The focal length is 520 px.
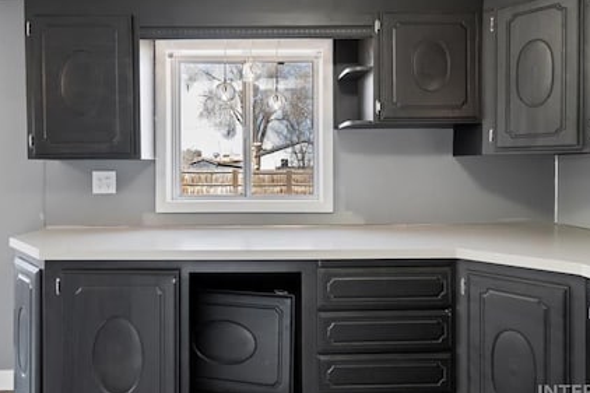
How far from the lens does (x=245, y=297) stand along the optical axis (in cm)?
232

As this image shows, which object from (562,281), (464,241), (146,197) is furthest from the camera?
(146,197)

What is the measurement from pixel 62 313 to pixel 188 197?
3.28 feet

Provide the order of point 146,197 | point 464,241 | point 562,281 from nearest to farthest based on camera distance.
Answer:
point 562,281
point 464,241
point 146,197

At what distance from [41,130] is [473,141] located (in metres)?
2.13

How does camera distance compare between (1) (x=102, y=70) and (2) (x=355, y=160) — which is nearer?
(1) (x=102, y=70)

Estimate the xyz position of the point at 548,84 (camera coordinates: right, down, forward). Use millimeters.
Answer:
(1101, -490, 2309)

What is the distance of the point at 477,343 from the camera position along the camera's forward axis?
7.05ft

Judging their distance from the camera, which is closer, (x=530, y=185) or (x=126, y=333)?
(x=126, y=333)

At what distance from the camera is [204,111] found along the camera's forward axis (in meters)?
2.92

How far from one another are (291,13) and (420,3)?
618mm

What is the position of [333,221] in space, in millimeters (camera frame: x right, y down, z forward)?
(209, 136, 2900)

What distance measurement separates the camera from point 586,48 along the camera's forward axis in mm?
2199

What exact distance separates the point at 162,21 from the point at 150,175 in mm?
850

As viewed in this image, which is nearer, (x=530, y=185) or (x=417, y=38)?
(x=417, y=38)

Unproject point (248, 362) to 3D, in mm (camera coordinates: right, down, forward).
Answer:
(-214, 745, 2357)

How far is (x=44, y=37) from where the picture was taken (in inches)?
92.2

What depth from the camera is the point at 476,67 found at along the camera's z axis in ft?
8.23

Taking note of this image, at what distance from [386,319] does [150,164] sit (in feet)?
4.94

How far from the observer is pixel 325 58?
2.87 metres

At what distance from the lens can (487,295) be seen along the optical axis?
6.90 feet

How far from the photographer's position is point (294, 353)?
7.68 feet

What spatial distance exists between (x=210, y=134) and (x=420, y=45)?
1.23 m
